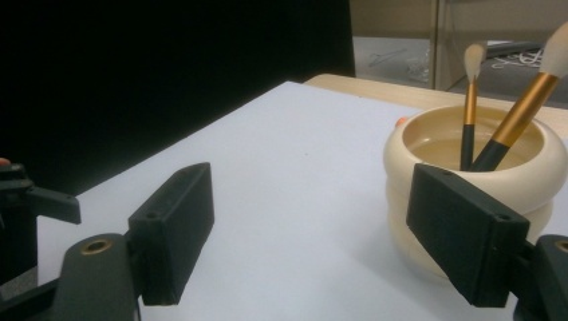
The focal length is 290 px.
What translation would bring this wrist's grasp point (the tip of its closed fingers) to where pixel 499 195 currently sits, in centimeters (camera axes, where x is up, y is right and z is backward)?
(-1.3, 10.8, -4.4)

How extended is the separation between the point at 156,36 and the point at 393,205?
1.023m

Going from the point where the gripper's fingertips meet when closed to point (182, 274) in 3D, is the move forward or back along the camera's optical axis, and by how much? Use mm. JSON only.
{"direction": "back", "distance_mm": 38}

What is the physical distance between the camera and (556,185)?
0.159m

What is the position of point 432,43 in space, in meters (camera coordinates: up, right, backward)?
(0.614, 0.777, -1.515)

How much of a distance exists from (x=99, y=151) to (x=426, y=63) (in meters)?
2.010

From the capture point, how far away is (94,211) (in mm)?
402

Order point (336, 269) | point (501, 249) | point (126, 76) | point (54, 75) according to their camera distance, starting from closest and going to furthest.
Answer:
point (501, 249)
point (336, 269)
point (54, 75)
point (126, 76)

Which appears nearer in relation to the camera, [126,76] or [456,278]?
[456,278]

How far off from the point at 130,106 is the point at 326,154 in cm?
86.0

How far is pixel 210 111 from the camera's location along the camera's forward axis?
1.188 metres

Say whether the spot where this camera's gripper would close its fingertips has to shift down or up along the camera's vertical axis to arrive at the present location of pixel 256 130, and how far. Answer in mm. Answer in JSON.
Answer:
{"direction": "up", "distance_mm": 56}

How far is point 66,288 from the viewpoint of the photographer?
51mm

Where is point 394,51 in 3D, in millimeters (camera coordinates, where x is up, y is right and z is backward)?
(878, 892, -2331)

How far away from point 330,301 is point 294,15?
4.268 feet

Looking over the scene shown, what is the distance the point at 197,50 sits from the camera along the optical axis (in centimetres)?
108.1

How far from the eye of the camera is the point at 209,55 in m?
1.115

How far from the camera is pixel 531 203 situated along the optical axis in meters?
0.159

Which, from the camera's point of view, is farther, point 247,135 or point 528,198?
point 247,135

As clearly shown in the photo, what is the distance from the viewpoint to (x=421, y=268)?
22.8cm

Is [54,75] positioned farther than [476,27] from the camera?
No

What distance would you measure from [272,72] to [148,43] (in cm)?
54.1

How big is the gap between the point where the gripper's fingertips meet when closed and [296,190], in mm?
229

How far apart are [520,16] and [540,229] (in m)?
1.504

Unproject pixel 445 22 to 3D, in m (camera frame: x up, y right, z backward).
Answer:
(0.681, 0.795, -1.418)

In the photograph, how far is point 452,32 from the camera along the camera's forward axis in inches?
56.43

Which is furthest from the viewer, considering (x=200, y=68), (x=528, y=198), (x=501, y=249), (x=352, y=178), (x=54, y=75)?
(x=200, y=68)
